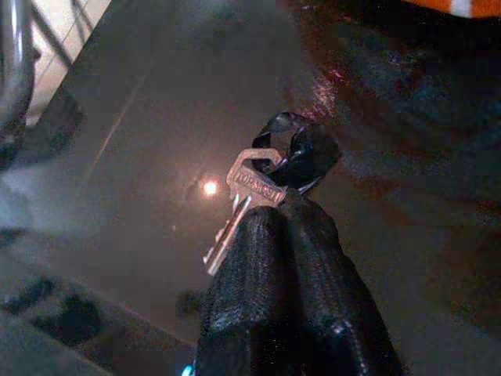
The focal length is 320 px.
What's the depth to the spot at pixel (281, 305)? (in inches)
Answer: Estimated at 2.3 in.
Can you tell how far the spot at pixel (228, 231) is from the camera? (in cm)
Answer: The spot at pixel (228, 231) sits about 10.9 cm away.
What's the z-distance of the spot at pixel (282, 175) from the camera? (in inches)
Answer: 4.6 in from the camera.
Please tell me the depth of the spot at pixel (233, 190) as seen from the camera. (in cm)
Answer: 11.4 cm.
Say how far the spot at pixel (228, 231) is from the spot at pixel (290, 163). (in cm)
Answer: The distance is about 3.5 cm.
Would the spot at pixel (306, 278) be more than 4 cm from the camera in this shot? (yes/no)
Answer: yes
